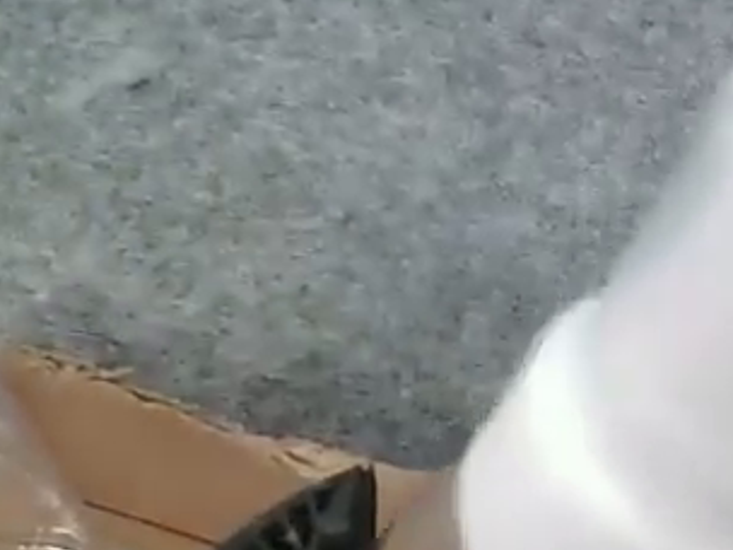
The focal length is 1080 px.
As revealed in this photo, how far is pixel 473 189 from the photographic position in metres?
0.264

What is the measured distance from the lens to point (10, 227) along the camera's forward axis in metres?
0.261

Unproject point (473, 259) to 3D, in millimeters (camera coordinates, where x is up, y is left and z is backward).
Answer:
(4, -25, -255)

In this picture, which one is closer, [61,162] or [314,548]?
[314,548]

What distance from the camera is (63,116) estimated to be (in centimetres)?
27.7

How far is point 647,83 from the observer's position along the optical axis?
0.912 feet

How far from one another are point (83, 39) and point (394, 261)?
0.334 feet

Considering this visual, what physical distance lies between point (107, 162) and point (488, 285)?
0.096 m

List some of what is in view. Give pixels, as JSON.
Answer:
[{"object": "spray-topped bottle", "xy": [726, 408]}]

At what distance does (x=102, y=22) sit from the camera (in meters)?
0.292

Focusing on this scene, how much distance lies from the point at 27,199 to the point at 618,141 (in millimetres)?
142

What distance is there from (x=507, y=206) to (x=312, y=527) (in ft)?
0.519

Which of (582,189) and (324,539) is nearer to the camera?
(324,539)

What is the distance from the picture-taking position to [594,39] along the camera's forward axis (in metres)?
0.285

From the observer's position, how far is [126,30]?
0.952 ft

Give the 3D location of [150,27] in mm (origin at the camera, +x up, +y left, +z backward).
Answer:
(63, 55, -291)

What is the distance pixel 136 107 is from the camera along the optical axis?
0.279m
